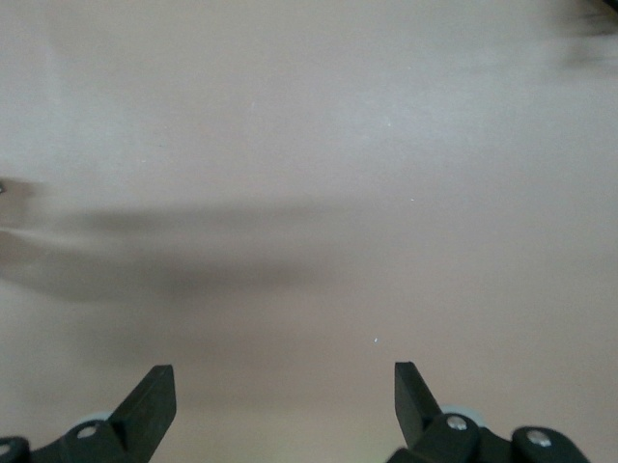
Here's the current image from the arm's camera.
* **the spot at [21, 227] observed depth:** 588 millimeters
* **range to the spot at [348, 388]:** 595 millimeters
* **distance from camera to the spot at [114, 213]:** 571 millimeters
* **the spot at [114, 213] to the spot at [372, 366] dist:** 464 millimeters
* **distance from camera to the spot at [229, 244]:** 564 millimeters
* **lens-to-spot at [34, 135] distance:** 557 millimeters
* **the spot at [372, 366] camera depth:** 583 millimeters
